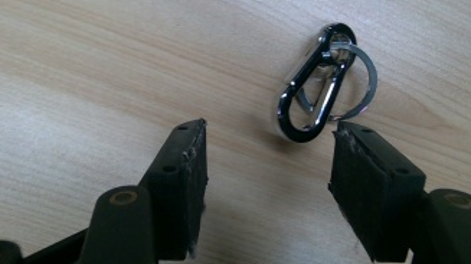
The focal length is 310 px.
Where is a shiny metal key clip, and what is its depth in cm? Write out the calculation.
Location: (333, 55)
Edge pixels: (292, 139), (359, 49)
Apparent size = √((359 − 292)² + (139 − 49)²) = 112 px
Physical size ≈ 4.3 cm
Distance = focal length × physical size ÷ apparent size = 310 × 4.3 ÷ 112 = 11.9 cm
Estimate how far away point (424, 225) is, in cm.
6.7
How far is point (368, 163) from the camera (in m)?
0.078
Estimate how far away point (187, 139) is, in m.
0.087
